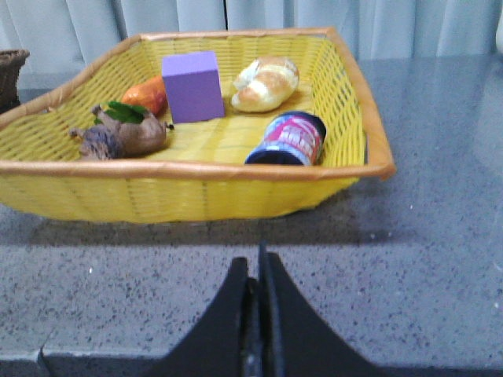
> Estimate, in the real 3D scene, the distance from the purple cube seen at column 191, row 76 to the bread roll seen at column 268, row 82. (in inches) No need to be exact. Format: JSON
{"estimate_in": 3}
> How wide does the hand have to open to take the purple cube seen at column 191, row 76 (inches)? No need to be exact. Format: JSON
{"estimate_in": 2}
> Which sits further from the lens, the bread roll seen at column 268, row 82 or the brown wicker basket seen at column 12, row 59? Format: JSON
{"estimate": "brown wicker basket"}
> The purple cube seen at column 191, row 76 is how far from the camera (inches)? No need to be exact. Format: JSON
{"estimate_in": 16}
